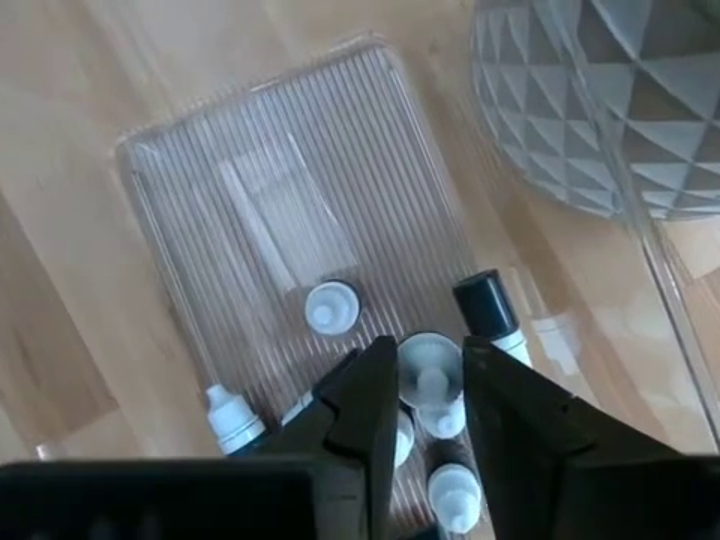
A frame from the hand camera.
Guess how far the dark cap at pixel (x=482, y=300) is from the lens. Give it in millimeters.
The camera is 177 millimeters from the dark cap at pixel (x=482, y=300).

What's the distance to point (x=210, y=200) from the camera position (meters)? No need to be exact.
0.20 meters, roughly.

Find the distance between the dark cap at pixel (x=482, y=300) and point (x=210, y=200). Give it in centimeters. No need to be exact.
12 centimeters or so.

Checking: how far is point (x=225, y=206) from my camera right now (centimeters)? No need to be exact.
Depth: 20 centimeters.

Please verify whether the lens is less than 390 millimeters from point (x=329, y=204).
yes

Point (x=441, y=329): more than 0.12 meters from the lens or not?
yes

